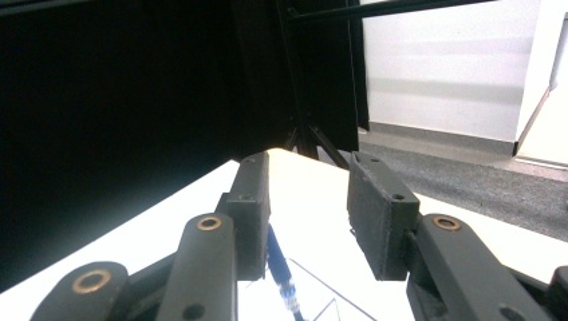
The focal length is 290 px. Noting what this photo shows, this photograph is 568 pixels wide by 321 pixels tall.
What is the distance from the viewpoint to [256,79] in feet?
4.338

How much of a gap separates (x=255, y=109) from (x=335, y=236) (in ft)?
3.575

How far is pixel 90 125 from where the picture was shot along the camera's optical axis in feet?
3.266

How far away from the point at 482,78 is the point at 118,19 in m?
1.479

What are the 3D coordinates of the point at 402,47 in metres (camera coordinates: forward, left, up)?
(1.481, -0.608, 0.576)

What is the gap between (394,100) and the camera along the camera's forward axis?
1.671 metres

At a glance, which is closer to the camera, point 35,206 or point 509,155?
point 35,206

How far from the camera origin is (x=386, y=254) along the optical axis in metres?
0.078

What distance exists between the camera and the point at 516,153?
1338 millimetres

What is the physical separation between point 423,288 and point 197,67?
4.158 ft

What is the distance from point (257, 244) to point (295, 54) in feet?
4.396

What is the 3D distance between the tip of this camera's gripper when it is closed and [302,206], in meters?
0.280

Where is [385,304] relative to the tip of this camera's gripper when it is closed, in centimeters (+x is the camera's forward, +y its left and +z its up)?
(13.8, -7.9, -11.8)

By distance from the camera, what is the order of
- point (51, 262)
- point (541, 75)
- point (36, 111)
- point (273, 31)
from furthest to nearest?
point (541, 75), point (273, 31), point (51, 262), point (36, 111)

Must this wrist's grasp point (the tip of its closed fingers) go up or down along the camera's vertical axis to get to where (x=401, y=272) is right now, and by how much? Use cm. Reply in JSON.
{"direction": "down", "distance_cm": 2.4}

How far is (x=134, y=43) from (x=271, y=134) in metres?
0.704

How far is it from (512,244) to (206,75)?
1184 mm

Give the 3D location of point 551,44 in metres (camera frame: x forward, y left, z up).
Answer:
(1.383, -1.277, 0.551)

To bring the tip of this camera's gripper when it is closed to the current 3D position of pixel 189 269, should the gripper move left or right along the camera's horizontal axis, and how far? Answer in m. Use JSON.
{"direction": "left", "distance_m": 0.026}

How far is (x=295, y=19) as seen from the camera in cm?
122.8

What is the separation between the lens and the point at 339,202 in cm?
40.6

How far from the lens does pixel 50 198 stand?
97.1 centimetres

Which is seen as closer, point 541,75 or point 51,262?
point 51,262

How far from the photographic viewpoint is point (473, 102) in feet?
4.481

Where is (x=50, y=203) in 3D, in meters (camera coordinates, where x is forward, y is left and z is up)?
(0.975, 0.787, -0.149)

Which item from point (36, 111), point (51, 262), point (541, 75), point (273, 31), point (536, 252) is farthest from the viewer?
point (541, 75)

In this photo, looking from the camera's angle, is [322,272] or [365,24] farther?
[365,24]
